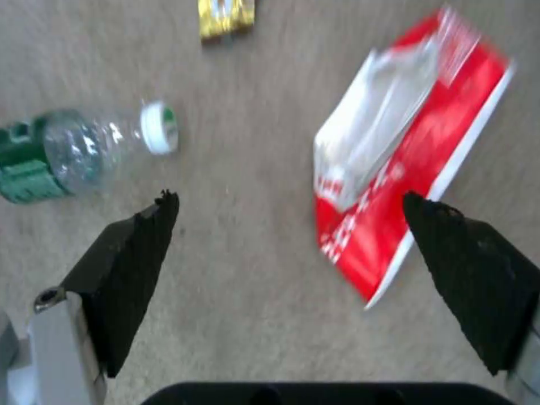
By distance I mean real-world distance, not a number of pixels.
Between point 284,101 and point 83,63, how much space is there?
203 mm

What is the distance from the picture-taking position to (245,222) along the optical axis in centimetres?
24.5

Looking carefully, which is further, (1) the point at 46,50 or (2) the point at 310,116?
(1) the point at 46,50

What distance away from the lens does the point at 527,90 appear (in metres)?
0.201

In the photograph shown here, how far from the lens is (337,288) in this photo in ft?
0.765

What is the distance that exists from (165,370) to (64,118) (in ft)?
0.630

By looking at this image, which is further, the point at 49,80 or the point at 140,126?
the point at 49,80

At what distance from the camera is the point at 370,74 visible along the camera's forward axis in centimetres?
20.0

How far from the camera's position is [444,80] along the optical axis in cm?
19.0

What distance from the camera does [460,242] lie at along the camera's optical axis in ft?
0.300

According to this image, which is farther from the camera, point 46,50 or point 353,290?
point 46,50

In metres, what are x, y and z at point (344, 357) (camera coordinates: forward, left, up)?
(0.234, -0.063, -0.099)

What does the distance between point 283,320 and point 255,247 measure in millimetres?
55

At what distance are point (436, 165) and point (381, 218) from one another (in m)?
0.047

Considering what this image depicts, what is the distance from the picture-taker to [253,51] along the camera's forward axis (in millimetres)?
238

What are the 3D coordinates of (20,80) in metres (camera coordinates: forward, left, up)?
(0.283, 0.258, 0.095)

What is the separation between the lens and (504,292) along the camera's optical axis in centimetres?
7.6
